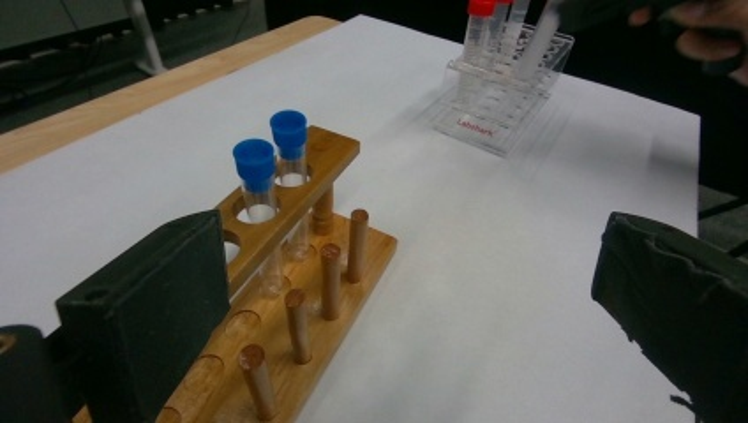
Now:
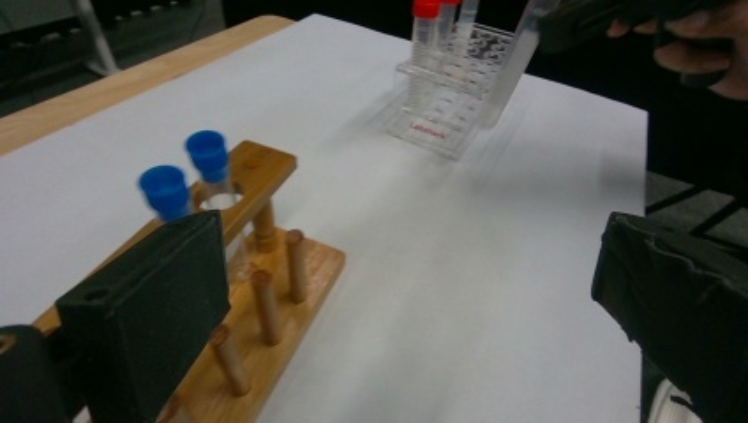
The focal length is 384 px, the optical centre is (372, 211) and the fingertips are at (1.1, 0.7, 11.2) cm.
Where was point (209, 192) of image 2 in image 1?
[284, 170]
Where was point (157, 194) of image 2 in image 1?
[248, 164]
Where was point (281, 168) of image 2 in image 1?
[346, 152]
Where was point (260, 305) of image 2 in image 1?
[326, 279]
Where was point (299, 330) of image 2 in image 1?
[354, 309]
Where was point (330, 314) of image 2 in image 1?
[383, 296]
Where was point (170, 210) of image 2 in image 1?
[256, 181]
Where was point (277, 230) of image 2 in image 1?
[334, 214]
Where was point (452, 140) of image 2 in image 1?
[499, 137]
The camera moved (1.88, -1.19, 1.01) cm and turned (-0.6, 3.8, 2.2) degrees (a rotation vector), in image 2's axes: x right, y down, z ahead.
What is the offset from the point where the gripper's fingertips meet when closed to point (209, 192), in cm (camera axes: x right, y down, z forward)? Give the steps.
Match in image 1: (284, 170)
Lens distortion: small
Corrected for the turn = (284, 170) rotated by (0.6, -3.8, -2.2) degrees = (255, 169)
Parallax in x = 255 - 209 = 46 px
Pixels from centre = 255 - 372 = -117 px
Depth = (focal length × move right - pixels from centre × move ahead) / parallax = (384 × 1.88 - (-117) × 1.01) / 46 = (721.92 - (-118.17)) / 46 = 840.09 / 46 = 18.3 cm
Right of the camera = (x - centre x) × depth / focal length = (209 - 372) × 18.3 / 384 = -7.8 cm
Down from the camera = (y - centre y) × depth / focal length = (192 - 211) × 18.3 / 384 = -0.9 cm
Offset = (right, down, depth) - fingertips = (-7.8, -0.9, 18.3) - (1.1, 0.7, 11.2) = (-8.9, -1.6, 7.1) cm
Between the fingers? no
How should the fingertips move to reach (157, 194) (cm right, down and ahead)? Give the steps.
Match in image 1: (248, 164)
Lens distortion: small
Corrected for the turn = (248, 164) rotated by (0.6, -3.8, -2.2) degrees = (217, 164)
Parallax in x = 217 - 157 = 60 px
Pixels from centre = 217 - 372 = -155 px
Depth = (focal length × move right - pixels from centre × move ahead) / parallax = (384 × 1.88 - (-155) × 1.01) / 60 = (721.92 - (-156.55)) / 60 = 878.47 / 60 = 14.6 cm
Right of the camera = (x - centre x) × depth / focal length = (157 - 372) × 14.6 / 384 = -8.2 cm
Down from the camera = (y - centre y) × depth / focal length = (194 - 211) × 14.6 / 384 = -0.6 cm
Offset = (right, down, depth) - fingertips = (-8.2, -0.6, 14.6) - (1.1, 0.7, 11.2) = (-9.3, -1.3, 3.4) cm
Between the fingers? no
